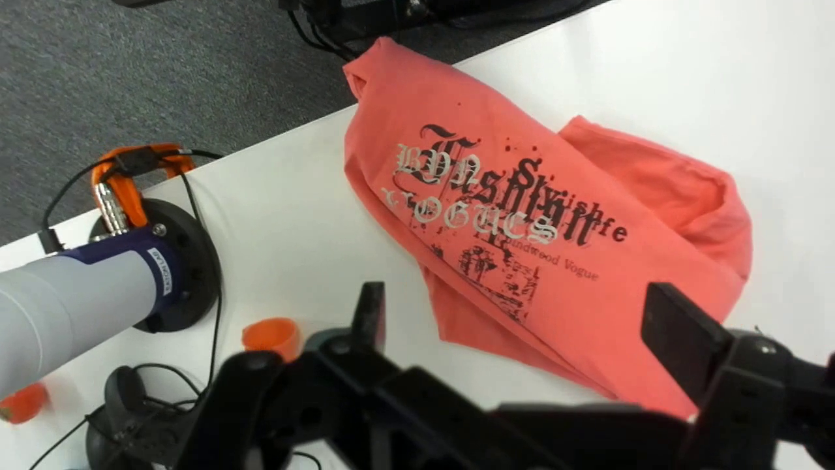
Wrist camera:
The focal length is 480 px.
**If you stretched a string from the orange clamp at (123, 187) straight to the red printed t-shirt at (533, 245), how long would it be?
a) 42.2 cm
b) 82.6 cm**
a)

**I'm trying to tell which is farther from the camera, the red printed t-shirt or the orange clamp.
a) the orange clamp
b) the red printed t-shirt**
a)

